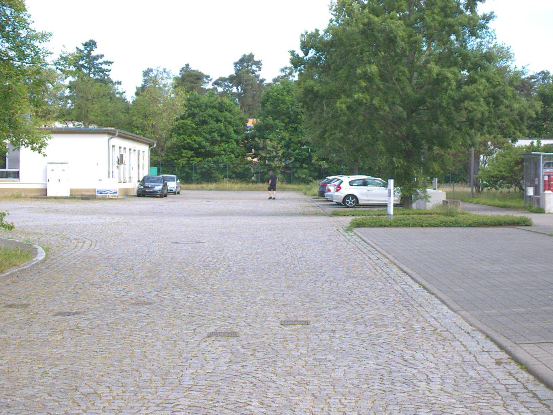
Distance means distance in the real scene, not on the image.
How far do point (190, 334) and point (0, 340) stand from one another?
184 centimetres

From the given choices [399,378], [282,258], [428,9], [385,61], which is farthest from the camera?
[428,9]

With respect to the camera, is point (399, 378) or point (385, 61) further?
point (385, 61)

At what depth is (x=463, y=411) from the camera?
26.9ft

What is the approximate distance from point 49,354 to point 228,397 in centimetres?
262

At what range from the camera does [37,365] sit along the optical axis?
9.94 meters

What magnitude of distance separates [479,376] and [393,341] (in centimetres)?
171

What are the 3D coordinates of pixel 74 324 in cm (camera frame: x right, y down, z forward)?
(-213, 122, 1253)

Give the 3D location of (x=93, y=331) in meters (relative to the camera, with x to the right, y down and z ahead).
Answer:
(-1.83, 1.23, 11.91)

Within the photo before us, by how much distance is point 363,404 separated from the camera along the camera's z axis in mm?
8355

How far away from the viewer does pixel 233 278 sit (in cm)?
1798

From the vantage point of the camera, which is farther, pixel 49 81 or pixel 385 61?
pixel 385 61

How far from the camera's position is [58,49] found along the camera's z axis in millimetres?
16320

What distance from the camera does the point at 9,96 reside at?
16.2 metres

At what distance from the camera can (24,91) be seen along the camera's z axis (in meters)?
16.0

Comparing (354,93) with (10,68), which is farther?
(354,93)

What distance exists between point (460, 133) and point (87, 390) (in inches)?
1400

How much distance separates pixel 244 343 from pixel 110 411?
343 cm

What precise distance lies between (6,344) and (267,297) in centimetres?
467

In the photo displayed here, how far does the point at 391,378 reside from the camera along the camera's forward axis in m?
9.45

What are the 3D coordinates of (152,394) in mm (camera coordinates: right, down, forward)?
(-918, 1368, 8770)

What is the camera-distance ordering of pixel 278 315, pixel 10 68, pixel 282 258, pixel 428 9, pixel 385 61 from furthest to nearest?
pixel 428 9 > pixel 385 61 > pixel 282 258 > pixel 10 68 > pixel 278 315

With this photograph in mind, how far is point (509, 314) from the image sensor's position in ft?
44.6
